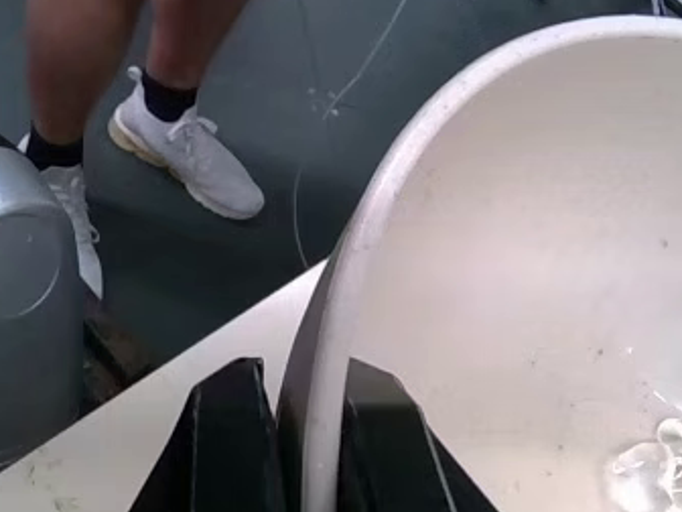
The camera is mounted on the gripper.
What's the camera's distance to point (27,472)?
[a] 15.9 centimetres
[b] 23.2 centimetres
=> [b]
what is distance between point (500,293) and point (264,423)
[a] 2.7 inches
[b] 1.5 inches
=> [a]
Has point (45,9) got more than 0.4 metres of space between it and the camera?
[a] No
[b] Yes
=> [b]
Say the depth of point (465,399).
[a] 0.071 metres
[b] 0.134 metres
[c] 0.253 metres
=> [b]
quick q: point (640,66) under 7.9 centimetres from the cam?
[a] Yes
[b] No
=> [b]
